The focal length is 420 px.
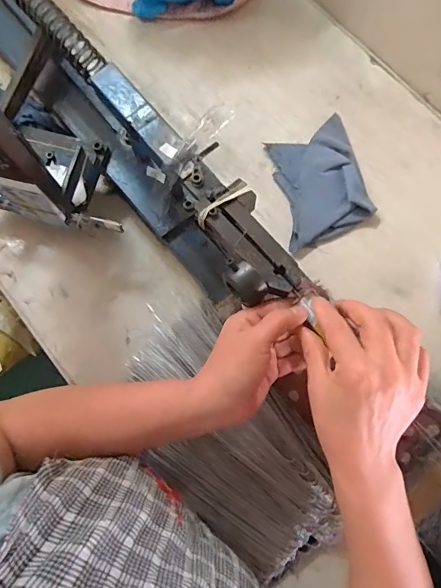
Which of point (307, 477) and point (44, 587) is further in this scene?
point (307, 477)

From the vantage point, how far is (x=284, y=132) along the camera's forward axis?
1.914ft

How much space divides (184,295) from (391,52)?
454 millimetres

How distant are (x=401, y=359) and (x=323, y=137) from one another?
0.362 m

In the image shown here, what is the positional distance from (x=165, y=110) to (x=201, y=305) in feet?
0.982

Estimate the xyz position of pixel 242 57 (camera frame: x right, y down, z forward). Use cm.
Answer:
(3.2, -34.5, 61.0)

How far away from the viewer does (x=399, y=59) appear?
58.6cm

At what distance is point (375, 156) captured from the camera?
0.579 meters

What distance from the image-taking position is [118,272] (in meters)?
0.544

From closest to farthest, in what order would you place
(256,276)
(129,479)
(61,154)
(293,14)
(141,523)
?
(141,523) → (129,479) → (256,276) → (61,154) → (293,14)

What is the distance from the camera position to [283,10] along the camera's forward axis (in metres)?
0.630

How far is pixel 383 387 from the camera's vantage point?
11.38 inches

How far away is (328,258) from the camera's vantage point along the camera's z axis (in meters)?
0.542

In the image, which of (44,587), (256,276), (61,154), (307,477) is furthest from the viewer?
(61,154)

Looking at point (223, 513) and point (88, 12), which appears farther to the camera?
point (88, 12)

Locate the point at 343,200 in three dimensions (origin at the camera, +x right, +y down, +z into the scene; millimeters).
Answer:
(157, -119, 534)

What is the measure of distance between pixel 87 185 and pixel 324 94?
0.359 metres

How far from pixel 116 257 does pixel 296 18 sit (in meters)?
0.448

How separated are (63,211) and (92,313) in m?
0.143

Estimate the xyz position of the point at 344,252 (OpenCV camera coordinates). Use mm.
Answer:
(162, -54, 546)

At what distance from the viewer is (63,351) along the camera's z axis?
1.692ft

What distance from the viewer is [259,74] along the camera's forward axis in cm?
60.3
